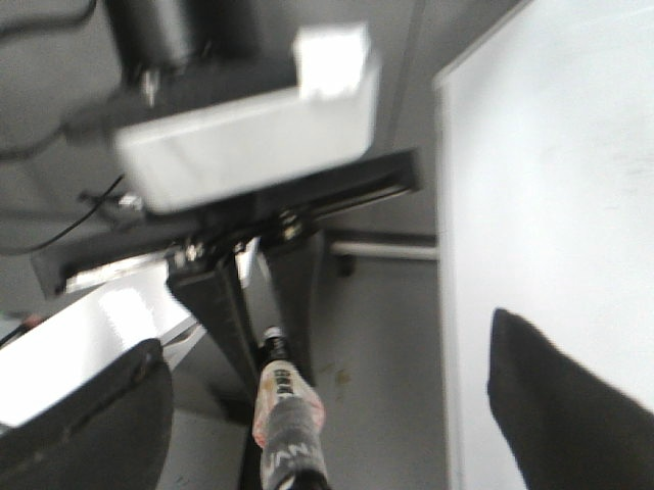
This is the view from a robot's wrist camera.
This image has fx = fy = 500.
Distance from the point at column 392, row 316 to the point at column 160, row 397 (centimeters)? It comes to 125.9 cm.
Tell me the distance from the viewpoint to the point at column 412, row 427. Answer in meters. The camera is 1.193 m from the point at column 412, row 427.
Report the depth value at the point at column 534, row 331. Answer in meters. About 0.116 m from the camera.
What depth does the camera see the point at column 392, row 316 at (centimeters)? 133.2 cm, roughly.
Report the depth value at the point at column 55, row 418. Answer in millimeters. About 80 mm from the camera.
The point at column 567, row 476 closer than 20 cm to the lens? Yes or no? Yes.
